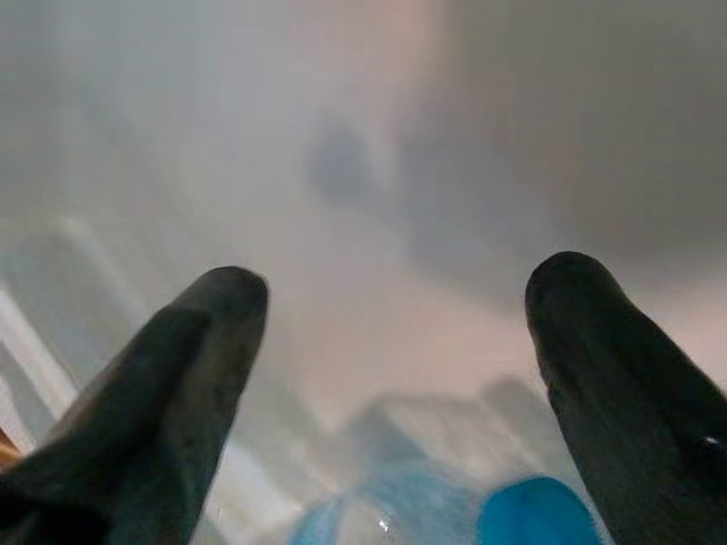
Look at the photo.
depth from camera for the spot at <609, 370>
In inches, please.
It's roughly 2.7 in from the lens.
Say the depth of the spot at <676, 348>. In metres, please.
About 0.065 m.
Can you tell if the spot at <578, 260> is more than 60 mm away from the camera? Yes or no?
Yes.
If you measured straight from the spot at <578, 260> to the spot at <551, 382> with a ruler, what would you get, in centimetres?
Straight line: 2.4 cm.
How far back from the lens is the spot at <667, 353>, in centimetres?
I'd say 6.4 cm.
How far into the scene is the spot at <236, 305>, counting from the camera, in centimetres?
Looks like 8.5 cm.
